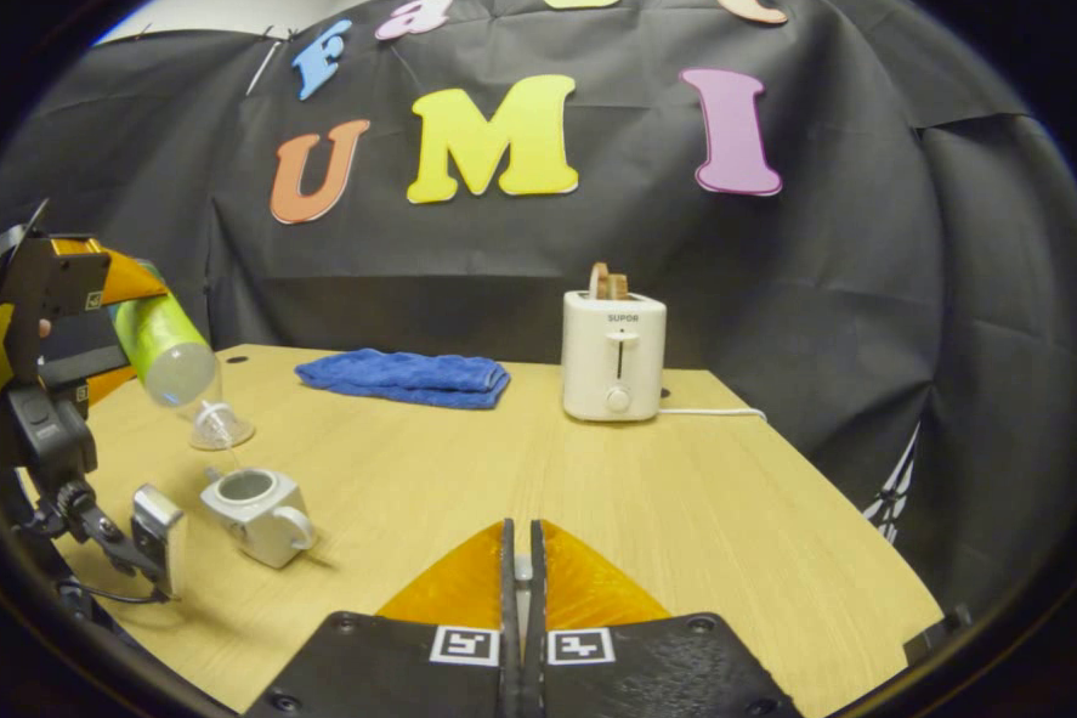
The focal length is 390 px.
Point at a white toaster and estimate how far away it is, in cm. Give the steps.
Pixel: (614, 328)
Edges: (561, 354), (663, 359)
Apparent size = √((663 − 561)² + (359 − 354)²) = 102 px
Real size ≈ 12.7 cm
Distance = focal length × real size ÷ apparent size = 390 × 12.7 ÷ 102 = 48.6 cm
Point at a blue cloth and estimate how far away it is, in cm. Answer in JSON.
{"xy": [458, 383], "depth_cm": 56.0}
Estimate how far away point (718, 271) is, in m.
0.600
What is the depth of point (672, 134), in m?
0.541
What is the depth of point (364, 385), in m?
0.565
